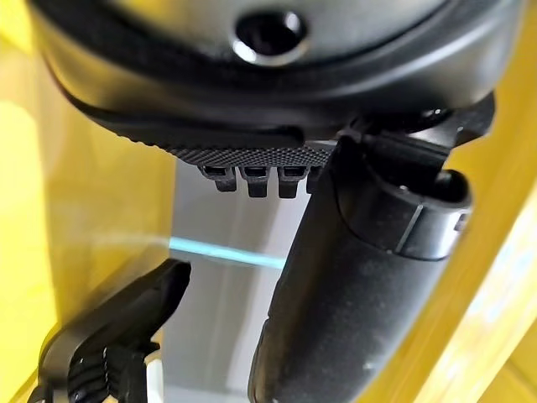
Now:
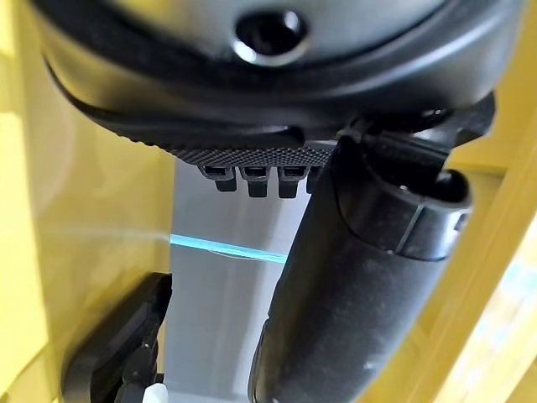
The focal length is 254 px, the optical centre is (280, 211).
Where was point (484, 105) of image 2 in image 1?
on the gripper
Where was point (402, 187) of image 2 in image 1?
on the gripper
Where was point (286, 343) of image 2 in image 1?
on the gripper
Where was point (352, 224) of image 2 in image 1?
on the gripper
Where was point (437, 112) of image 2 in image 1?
on the gripper
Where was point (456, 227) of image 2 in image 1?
on the gripper
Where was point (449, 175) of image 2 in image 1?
on the gripper
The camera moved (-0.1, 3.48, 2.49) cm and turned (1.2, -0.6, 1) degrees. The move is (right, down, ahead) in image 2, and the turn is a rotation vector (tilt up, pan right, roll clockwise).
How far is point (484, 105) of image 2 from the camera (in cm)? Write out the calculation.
Same point in image 1: it moves with the camera, so can't triangulate
Depth ≈ 5.8 cm
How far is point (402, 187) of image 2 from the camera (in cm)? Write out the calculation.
Same point in image 1: it moves with the camera, so can't triangulate
Depth ≈ 5.9 cm
